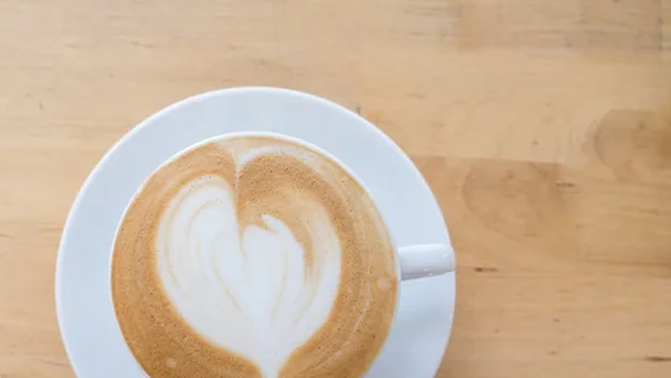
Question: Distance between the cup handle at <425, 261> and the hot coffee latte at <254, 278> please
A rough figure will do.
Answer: Roughly 7 centimeters.

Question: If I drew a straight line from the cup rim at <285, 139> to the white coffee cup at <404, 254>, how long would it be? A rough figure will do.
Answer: I get 6 centimeters.

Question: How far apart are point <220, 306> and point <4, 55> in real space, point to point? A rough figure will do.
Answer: That's roughly 17 centimeters.

